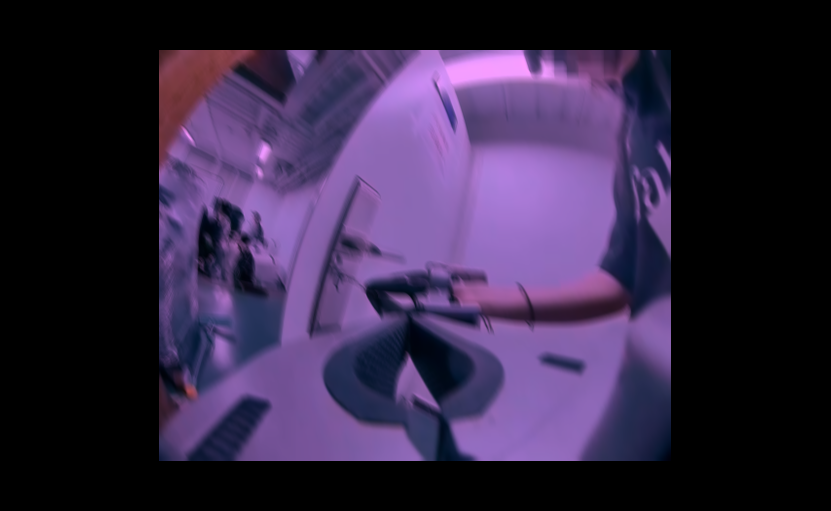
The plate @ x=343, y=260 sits 11 inches from the camera.
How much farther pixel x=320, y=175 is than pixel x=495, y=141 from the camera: 73 inches.
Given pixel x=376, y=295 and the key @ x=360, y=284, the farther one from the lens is the key @ x=360, y=284.
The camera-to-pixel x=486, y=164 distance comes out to 39 inches.
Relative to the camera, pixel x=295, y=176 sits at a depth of 111 inches.
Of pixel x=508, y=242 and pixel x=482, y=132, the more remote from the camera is pixel x=482, y=132.
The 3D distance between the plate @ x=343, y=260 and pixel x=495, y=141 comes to 59 inches.
